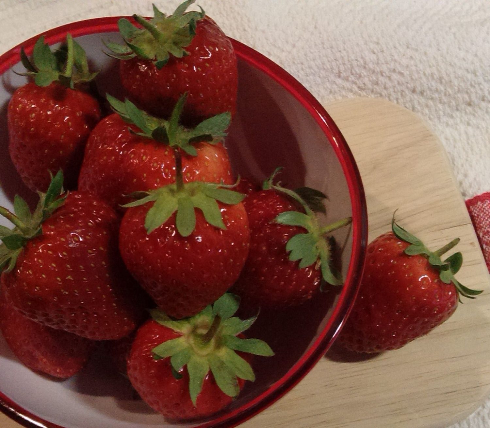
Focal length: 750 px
1. Is the ripe strawberry at pixel [51, 115] in excess of 0.3 metres from the lens? Answer yes or no.
No
2. How far is the strawberry calyx at pixel [210, 346] from where the picture was taken? Measure in m.
0.216
3. What is the true 3D distance from the strawberry stem at pixel [69, 56] to the ripe strawberry at pixel [51, 115]? Measure in m.
0.019
4. How far away does pixel [412, 320] sit from the point where this was shot? Measure in m.
0.248
